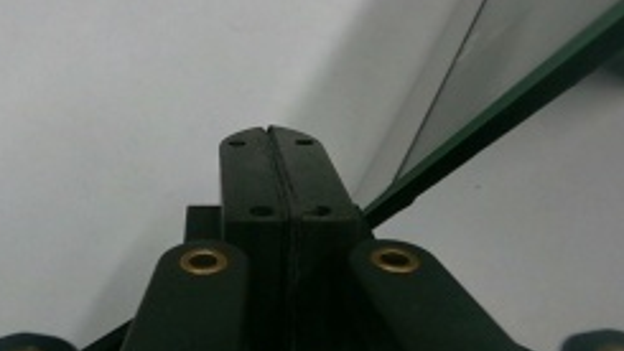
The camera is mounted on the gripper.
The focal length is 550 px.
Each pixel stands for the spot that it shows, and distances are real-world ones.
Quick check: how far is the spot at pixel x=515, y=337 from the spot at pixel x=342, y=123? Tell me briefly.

About 2.9 inches apart.

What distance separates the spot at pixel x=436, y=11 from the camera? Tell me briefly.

That's 7.9 inches.

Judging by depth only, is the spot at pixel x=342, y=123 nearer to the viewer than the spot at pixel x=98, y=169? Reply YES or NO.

NO

